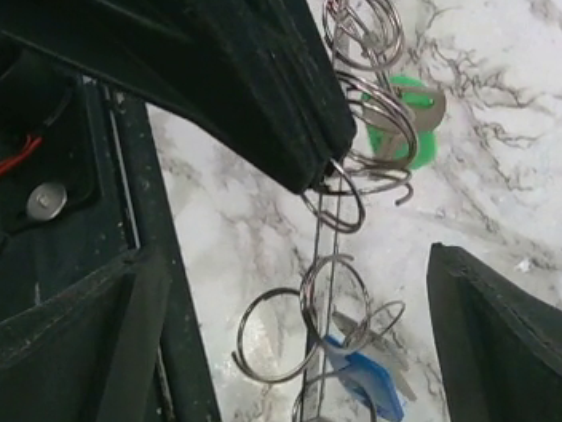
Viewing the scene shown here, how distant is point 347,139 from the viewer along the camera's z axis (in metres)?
0.126

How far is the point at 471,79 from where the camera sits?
1.238 ft

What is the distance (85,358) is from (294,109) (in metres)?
0.056

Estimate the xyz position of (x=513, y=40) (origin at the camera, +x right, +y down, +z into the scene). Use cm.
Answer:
(14.6, -10.7, 38.1)

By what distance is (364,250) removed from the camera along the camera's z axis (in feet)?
1.144

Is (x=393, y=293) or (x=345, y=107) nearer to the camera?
(x=345, y=107)

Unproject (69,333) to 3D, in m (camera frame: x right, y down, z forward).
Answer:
(-0.032, 0.018, 0.097)

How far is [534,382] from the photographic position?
0.076 meters

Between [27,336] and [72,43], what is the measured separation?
0.066m

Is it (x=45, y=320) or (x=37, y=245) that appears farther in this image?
(x=37, y=245)

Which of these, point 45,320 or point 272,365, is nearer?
point 45,320

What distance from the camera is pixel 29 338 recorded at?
0.094m

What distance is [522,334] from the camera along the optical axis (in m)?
0.088

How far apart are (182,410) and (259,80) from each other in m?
0.269

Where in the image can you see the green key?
(415,104)

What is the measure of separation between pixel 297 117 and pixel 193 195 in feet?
0.949

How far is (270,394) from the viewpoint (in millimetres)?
330

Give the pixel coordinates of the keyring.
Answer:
[340,221]

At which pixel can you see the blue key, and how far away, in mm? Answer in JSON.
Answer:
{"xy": [372, 379], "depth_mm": 316}

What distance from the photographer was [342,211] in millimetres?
364
